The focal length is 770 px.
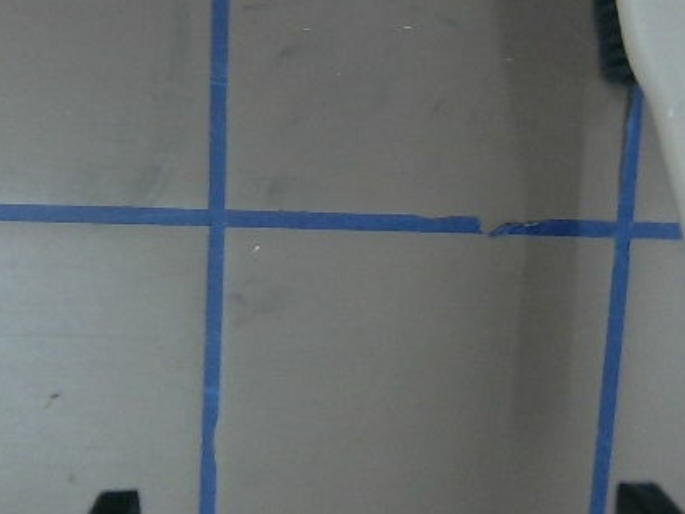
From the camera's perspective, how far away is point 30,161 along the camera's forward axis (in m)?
0.437

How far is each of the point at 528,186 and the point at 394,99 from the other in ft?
0.304

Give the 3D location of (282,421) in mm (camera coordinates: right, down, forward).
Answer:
(-36, 98, 469)

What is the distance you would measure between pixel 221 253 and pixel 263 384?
8.3 centimetres

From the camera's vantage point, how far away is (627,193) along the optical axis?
0.452 metres

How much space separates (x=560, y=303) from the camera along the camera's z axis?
462 millimetres

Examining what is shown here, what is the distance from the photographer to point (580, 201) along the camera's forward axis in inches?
17.77

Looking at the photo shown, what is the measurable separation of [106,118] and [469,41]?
0.690ft

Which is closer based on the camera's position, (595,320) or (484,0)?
(484,0)

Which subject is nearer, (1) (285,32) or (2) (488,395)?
(1) (285,32)

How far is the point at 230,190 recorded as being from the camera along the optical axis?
1.455 ft

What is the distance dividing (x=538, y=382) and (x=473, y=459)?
0.202 feet

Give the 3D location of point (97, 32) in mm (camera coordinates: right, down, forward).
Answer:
(-137, -126, 425)

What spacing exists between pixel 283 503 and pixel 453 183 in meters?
0.219

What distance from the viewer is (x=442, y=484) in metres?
0.480

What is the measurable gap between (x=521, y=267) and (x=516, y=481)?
0.133 meters

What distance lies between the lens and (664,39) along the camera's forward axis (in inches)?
15.14

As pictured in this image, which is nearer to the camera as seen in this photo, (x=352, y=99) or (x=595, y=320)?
(x=352, y=99)

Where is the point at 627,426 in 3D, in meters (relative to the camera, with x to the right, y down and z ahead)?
(0.172, 0.102, 0.478)

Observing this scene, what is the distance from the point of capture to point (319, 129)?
439 mm

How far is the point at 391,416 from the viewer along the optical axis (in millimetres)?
471
